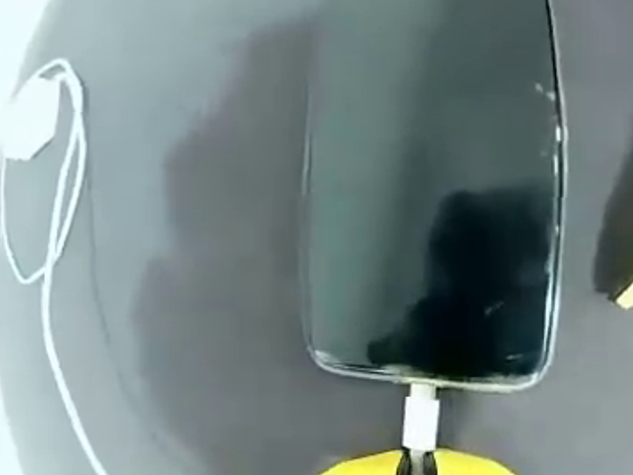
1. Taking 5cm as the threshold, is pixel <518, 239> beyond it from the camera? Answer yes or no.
Yes
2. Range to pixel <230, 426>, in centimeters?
14.2cm
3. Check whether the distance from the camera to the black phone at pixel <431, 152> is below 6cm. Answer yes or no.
No
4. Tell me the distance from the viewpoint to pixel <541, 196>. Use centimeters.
9.0cm
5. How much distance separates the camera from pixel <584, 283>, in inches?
3.5in
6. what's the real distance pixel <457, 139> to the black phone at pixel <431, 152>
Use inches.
0.3in
